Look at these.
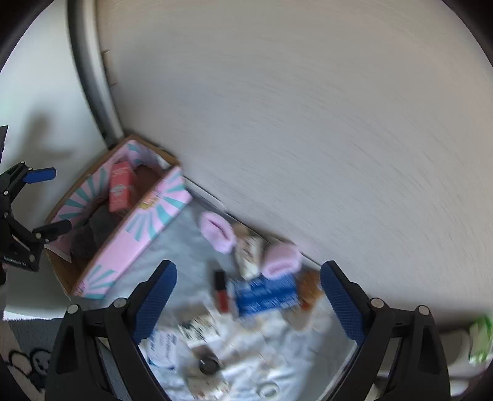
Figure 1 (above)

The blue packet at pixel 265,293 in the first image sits 30.1 cm from the camera.
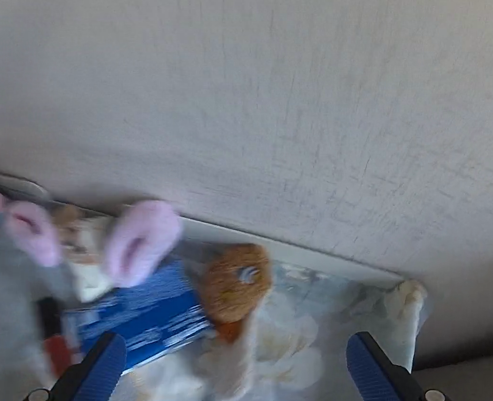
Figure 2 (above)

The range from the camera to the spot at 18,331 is 19.8 cm.
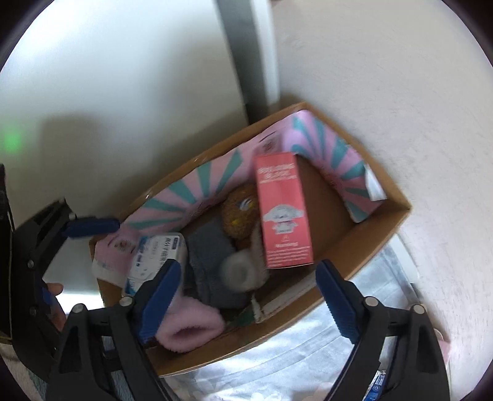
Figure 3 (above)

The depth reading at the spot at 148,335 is 5.6 cm.
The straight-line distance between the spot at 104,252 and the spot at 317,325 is 27.2 cm.
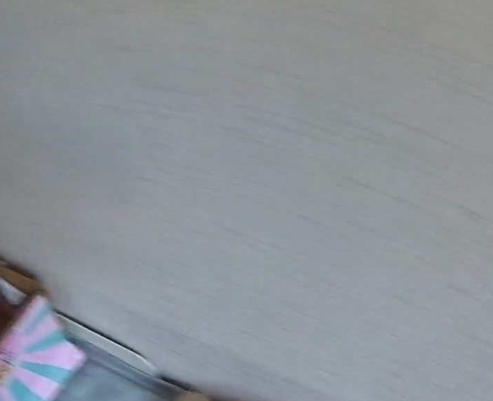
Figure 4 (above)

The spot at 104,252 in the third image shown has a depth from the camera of 17.0 cm.
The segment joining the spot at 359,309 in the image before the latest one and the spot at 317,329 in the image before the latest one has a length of 17.8 cm.
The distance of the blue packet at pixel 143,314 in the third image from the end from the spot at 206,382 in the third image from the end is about 7.2 cm.
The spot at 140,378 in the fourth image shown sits 37.0 cm from the camera.
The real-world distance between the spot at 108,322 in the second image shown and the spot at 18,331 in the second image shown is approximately 11.8 cm.
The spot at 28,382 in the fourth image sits 33.0 cm from the camera.
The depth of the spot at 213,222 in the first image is 33.4 cm.
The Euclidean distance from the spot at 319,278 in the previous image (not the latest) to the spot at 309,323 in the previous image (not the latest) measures 15.0 cm.
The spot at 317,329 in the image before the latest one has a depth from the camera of 18.8 cm.
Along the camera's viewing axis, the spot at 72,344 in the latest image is 37.6 cm out.
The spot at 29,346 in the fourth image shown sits 33.1 cm from the camera.
